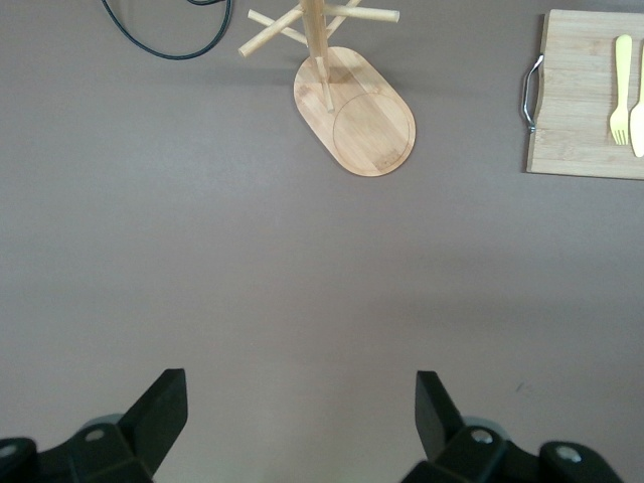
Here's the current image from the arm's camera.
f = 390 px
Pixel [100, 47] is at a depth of 62 centimeters.
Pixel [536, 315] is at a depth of 64 centimeters.
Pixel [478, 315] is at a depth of 65 centimeters.
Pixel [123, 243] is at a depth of 65 centimeters.
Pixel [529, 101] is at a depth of 60 centimeters.
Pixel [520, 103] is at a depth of 61 centimeters.
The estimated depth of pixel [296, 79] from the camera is 61 centimeters.
